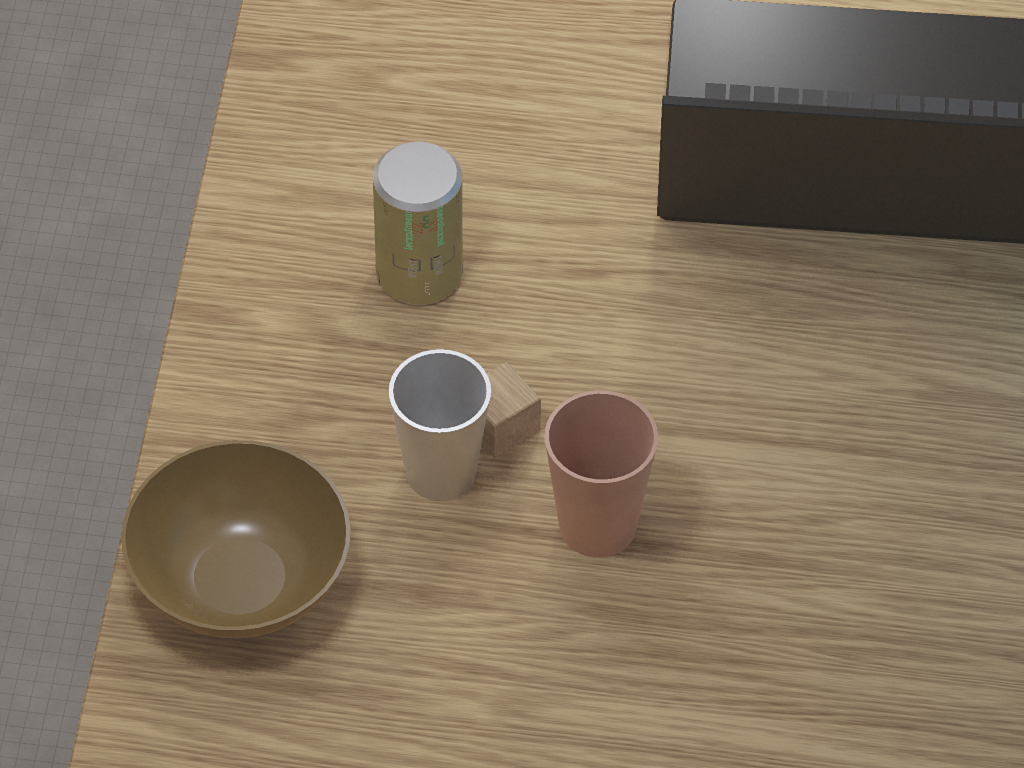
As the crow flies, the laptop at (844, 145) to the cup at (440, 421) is 36 centimetres.
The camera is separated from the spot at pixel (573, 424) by 299 centimetres.
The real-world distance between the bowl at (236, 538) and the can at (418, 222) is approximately 27 centimetres.
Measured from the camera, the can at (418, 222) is 308 centimetres away.
